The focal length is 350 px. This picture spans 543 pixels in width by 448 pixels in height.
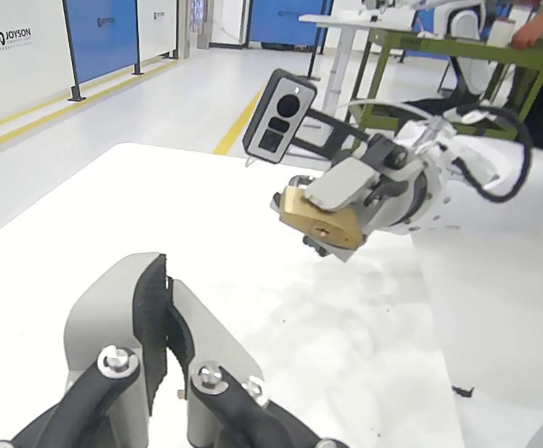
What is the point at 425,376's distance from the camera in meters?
0.369

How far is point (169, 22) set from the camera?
487.6 centimetres

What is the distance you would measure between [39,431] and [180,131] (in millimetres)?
3018

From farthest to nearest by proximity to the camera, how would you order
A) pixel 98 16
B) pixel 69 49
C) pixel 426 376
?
pixel 98 16, pixel 69 49, pixel 426 376

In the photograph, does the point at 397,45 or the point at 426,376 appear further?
the point at 397,45

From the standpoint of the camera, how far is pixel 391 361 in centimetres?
37.7

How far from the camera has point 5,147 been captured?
7.224 ft

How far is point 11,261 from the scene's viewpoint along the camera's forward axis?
1.279 ft

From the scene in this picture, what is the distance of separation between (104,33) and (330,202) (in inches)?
169.75

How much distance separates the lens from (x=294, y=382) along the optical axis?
0.329 m

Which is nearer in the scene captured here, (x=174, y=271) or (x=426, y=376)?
(x=426, y=376)

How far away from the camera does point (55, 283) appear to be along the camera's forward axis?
0.374 m

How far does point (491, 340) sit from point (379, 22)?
184.2 cm

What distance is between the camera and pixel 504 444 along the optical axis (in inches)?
23.73

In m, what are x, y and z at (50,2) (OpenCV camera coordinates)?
(-1.794, -1.884, 2.777)

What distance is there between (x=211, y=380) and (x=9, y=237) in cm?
49.9

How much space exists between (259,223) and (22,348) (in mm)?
382

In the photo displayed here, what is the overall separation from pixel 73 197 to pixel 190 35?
5476mm

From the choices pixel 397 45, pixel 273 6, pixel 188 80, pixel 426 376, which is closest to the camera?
pixel 426 376

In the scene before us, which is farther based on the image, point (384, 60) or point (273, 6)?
point (273, 6)

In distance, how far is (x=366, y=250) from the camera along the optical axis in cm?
55.3

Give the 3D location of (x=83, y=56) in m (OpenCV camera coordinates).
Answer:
(-1.813, -1.681, 3.348)

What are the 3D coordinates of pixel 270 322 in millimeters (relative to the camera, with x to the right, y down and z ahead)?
(1, 109, 390)
